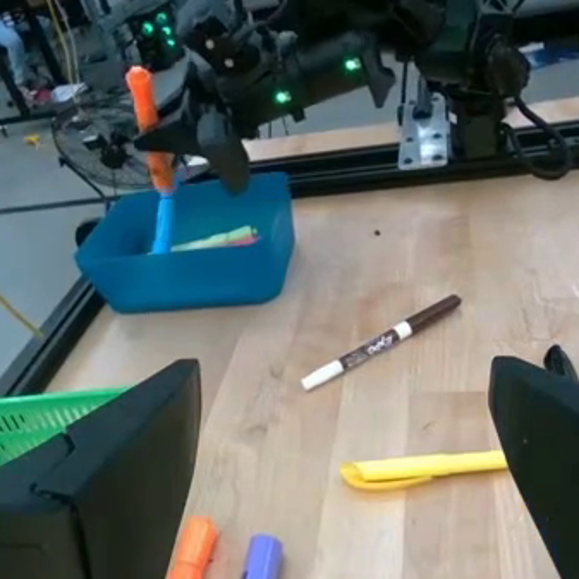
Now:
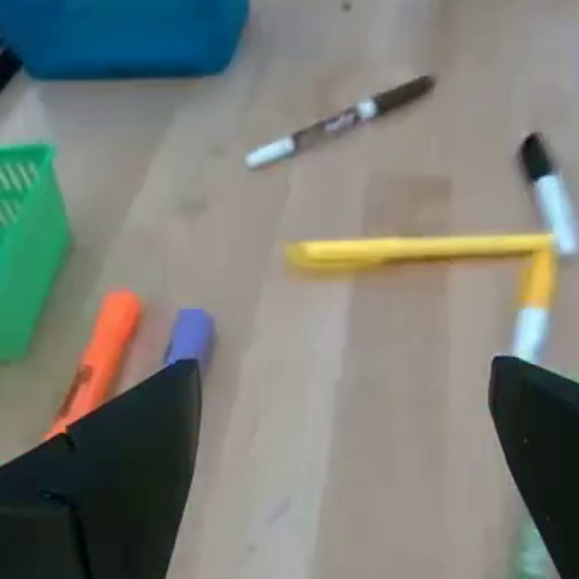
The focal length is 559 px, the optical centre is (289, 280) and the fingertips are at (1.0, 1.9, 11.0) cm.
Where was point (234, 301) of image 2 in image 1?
[299, 525]
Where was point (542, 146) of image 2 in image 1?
[562, 357]
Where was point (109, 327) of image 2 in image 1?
[188, 553]
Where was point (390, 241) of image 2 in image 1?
[436, 458]
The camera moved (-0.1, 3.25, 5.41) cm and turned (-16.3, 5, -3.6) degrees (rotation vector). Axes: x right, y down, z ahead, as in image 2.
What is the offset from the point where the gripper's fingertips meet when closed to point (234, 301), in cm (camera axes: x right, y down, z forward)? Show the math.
In image 1: (299, 525)
Lens distortion: small
Corrected for the turn = (299, 525) rotated by (16.3, -5, 3.6) degrees = (241, 351)
Parallax in y = 351 - 301 = 50 px
Pixels from centre = 351 - 280 = 71 px
Depth = (focal length * move down - pixels from centre * move ahead) / parallax = (559 * 3.25 - 71 * 5.41) / 50 = (1816.75 - 384.11) / 50 = 1432.64 / 50 = 28.7 cm
Right of the camera = (x - centre x) * depth / focal length = (234 - 289) * 28.7 / 559 = -2.8 cm
Down from the camera = (y - centre y) * depth / focal length = (301 - 280) * 28.7 / 559 = 1.1 cm
From the fingertips = (right, down, depth) - fingertips = (-2.8, 1.1, 28.7) - (1.0, 1.9, 11.0) = (-3.8, -0.8, 17.7) cm
Between the fingers? no
